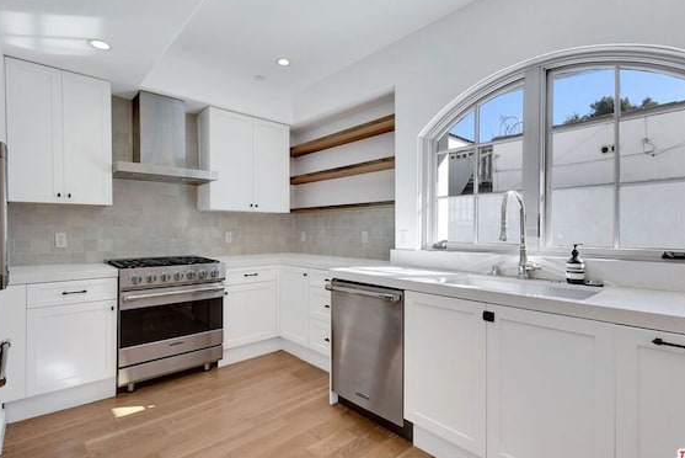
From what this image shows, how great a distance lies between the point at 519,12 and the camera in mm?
2196

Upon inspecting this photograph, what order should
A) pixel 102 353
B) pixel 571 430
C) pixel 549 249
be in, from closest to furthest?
pixel 571 430 → pixel 549 249 → pixel 102 353

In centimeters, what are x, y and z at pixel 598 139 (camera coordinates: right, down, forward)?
(146, -51, 204)

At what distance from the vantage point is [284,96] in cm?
388

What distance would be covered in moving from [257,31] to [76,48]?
120 cm

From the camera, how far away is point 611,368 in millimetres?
1346

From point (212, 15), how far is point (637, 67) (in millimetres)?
2624

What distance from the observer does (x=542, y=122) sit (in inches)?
87.2

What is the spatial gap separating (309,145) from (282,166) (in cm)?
38

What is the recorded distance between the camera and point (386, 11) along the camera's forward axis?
247 cm

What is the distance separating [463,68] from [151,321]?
118 inches

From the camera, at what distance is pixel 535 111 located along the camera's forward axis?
2.23 metres

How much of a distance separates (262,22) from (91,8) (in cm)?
107

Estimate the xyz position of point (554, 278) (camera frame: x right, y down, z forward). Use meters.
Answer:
(1.20, 0.28, 2.03)

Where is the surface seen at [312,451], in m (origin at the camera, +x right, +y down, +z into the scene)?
(-0.17, 1.25, 2.00)

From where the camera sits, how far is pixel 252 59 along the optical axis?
3148 mm

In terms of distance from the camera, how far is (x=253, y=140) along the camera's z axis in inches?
146

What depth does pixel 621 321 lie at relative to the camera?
1.33 m

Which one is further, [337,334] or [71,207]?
[71,207]

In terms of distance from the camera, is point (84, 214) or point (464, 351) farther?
point (84, 214)

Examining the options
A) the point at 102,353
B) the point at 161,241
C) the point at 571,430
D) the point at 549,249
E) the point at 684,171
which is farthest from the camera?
the point at 161,241

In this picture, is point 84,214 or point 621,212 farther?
point 84,214

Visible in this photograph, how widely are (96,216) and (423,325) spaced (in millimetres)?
2864
